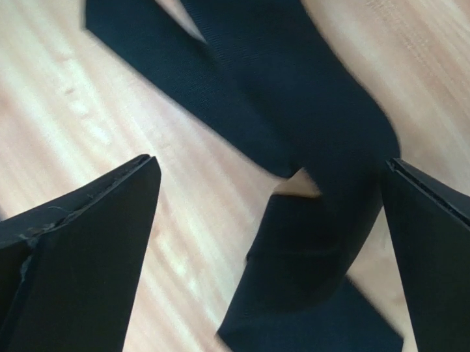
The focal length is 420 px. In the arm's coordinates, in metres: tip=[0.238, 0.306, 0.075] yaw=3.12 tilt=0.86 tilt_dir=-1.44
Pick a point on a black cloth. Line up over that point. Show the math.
Black cloth: pixel (302, 104)
Where the gripper would land: (288, 154)
Offset right in the picture ~ 0.008 m
Offset up in the picture ~ 0.023 m
Picture right, in the arm's axes = (cos(yaw), sin(yaw)) = (cos(3.12), sin(3.12)) = (-1.000, 0.022)
Picture up, in the arm's axes = (-sin(yaw), cos(yaw)) = (-0.022, -1.000)
Move = offset right * picture right + offset up * picture up = 0.008 * (-1.000, 0.022) + 0.023 * (-0.022, -1.000) = (-0.009, -0.023) m
Goal = tip + move = (0.238, 0.306) + (-0.009, -0.023) = (0.229, 0.283) m
Length of the move = sqrt((-0.009)**2 + (-0.023)**2) = 0.025 m
Lined up before moving (within 0.02 m)? 0.025 >= 0.02, so no
